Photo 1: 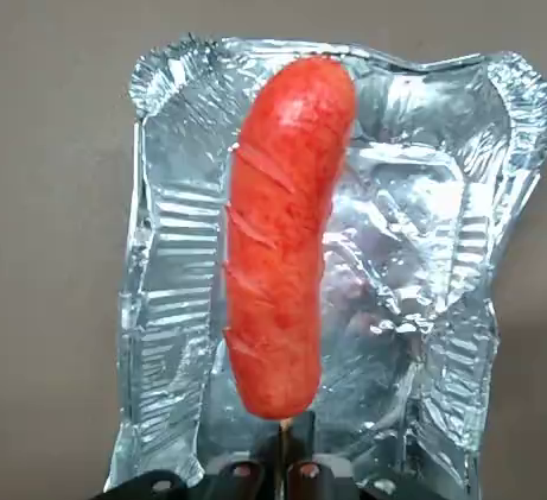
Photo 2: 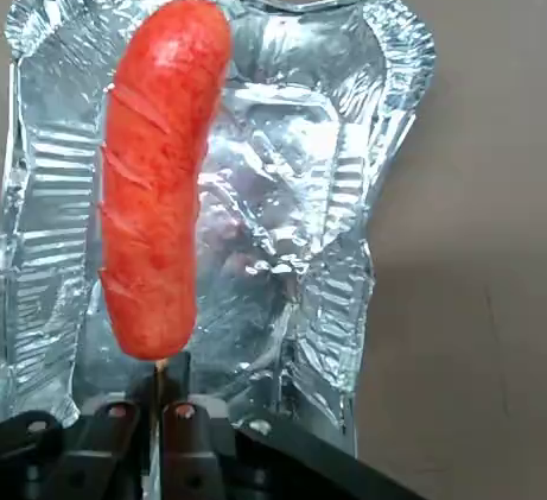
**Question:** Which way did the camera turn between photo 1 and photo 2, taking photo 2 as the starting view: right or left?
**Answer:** Left

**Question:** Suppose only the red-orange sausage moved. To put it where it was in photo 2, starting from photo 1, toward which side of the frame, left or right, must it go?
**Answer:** Left

